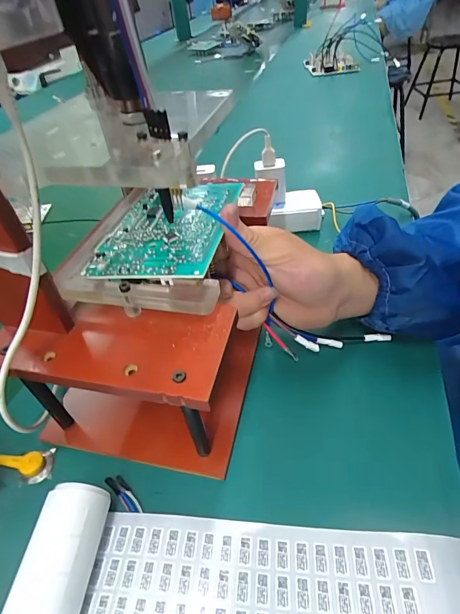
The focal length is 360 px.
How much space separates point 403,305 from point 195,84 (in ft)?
4.652

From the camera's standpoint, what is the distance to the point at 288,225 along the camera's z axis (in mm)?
442

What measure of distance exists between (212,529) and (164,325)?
5.11 inches

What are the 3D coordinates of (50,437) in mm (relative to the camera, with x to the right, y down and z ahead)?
(-140, 101, 277)

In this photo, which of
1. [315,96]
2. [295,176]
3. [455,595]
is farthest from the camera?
[295,176]

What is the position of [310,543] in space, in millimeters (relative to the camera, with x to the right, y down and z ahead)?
(48, 141, 213)

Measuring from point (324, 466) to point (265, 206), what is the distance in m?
0.216

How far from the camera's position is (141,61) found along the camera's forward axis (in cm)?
14.9

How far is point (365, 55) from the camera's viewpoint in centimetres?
100.8

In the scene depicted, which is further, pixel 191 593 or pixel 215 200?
pixel 215 200

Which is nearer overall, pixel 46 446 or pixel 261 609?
pixel 261 609

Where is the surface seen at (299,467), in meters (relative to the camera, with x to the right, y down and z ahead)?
(0.049, 0.113, 0.252)

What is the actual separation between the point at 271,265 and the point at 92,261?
0.408ft

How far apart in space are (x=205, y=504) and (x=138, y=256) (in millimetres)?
168

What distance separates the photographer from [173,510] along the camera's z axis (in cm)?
23.1

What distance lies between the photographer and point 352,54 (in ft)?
3.325

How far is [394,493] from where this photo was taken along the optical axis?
233 mm

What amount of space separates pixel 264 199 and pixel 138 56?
19.2cm

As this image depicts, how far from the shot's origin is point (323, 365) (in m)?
0.307

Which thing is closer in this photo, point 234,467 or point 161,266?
point 161,266

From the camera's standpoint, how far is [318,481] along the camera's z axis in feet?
0.799

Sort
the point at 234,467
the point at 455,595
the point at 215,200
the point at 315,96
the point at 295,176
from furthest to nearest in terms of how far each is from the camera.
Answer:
the point at 295,176, the point at 315,96, the point at 215,200, the point at 234,467, the point at 455,595

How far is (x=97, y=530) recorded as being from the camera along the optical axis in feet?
0.682
